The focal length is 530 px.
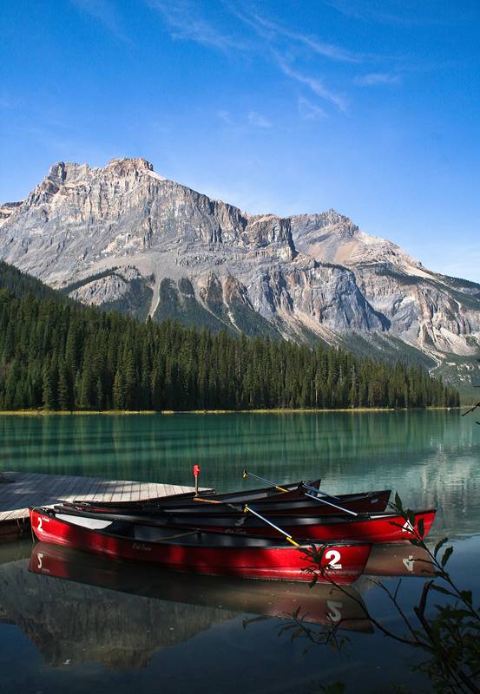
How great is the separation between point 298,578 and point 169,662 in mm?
5024

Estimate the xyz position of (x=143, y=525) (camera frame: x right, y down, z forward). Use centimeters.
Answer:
(-298, 552, 1652)

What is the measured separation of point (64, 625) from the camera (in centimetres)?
1246

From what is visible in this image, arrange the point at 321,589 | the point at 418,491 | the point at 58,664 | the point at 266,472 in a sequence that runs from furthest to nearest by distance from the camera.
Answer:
the point at 266,472 → the point at 418,491 → the point at 321,589 → the point at 58,664

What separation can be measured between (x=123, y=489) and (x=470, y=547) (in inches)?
569

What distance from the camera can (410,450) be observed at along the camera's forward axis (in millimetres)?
47531

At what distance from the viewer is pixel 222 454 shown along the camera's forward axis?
42750 millimetres

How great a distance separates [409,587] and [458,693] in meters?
7.85

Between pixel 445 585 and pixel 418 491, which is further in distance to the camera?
pixel 418 491

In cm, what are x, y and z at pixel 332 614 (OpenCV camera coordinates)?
(225, 654, 1303)

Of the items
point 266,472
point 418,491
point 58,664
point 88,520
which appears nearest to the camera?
point 58,664

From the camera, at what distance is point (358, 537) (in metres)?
17.0

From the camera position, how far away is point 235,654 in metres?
11.0

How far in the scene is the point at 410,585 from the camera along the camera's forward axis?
15.1 metres

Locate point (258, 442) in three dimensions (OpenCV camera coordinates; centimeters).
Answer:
(179, 942, 5244)

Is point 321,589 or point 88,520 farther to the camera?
point 88,520

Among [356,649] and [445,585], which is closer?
[356,649]

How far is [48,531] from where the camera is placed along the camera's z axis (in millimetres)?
18000

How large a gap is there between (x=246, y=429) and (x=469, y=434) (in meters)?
29.1

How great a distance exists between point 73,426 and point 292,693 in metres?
69.2

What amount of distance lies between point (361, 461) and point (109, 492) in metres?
21.9

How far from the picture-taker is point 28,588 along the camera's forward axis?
14.8m

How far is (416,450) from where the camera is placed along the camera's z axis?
156 feet
